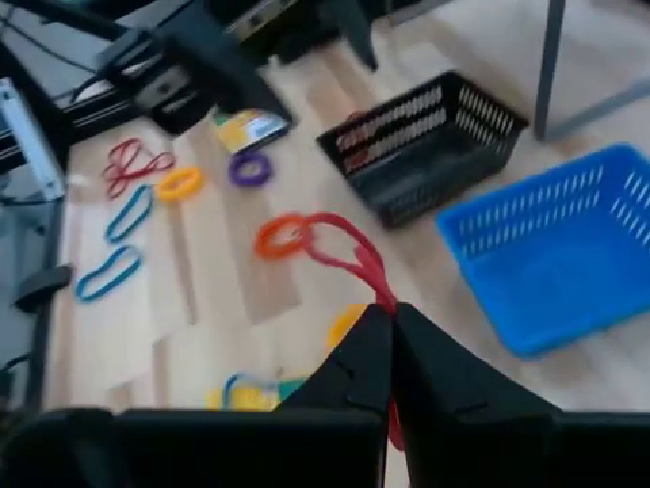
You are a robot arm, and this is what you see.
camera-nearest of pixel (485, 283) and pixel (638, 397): pixel (638, 397)
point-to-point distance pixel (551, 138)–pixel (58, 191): 57cm
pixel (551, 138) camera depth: 41cm
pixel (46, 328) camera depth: 43cm
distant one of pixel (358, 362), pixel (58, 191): pixel (58, 191)
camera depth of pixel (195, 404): 34cm
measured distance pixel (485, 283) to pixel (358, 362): 28cm
